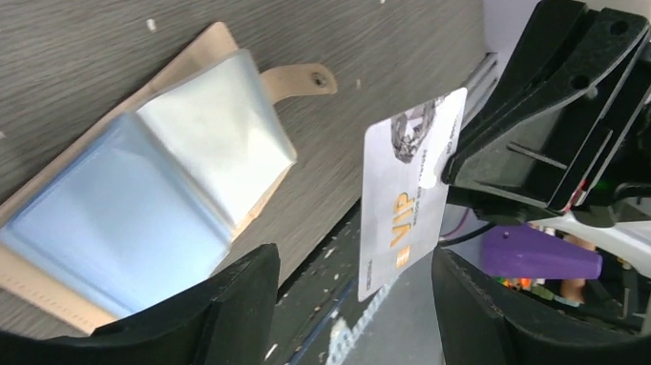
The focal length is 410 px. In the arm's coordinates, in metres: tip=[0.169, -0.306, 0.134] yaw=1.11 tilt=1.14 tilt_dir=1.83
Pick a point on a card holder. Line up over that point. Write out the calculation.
Card holder: at (117, 229)
Spot straight below the gripper: (164, 211)
Error right in the picture ≈ -0.024 m
Error up in the picture ≈ -0.004 m
Picture right, in the arm's axes = (cos(yaw), sin(yaw)) = (cos(1.11), sin(1.11)) = (0.445, 0.896)
Picture up, in the arm's axes = (-sin(yaw), cos(yaw)) = (-0.896, 0.445)
Move = error right × picture right + error up × picture up = -0.024 × (0.445, 0.896) + (-0.004) × (-0.896, 0.445) = (-0.007, -0.023) m
Target = tip + move = (0.169, -0.306) + (-0.007, -0.023) = (0.162, -0.329) m
Distance to move = √((-0.007)² + (-0.023)²) = 0.024 m
Lined up already (within 0.02 m)? 0.024 ≥ 0.02, so no
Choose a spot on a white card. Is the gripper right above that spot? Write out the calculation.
White card: at (409, 142)
Spot straight below the gripper: (164, 211)
Error right in the picture ≈ 0.015 m
Error up in the picture ≈ 0.039 m
Picture right, in the arm's axes = (cos(yaw), sin(yaw)) = (cos(1.11), sin(1.11)) = (0.445, 0.896)
Picture up, in the arm's axes = (-sin(yaw), cos(yaw)) = (-0.896, 0.445)
Move = error right × picture right + error up × picture up = 0.015 × (0.445, 0.896) + 0.039 × (-0.896, 0.445) = (-0.028, 0.031) m
Target = tip + move = (0.169, -0.306) + (-0.028, 0.031) = (0.141, -0.275) m
Distance to move = √((-0.028)² + 0.031²) = 0.042 m
Lined up (within 0.02 m)? 0.042 ≥ 0.02, so no
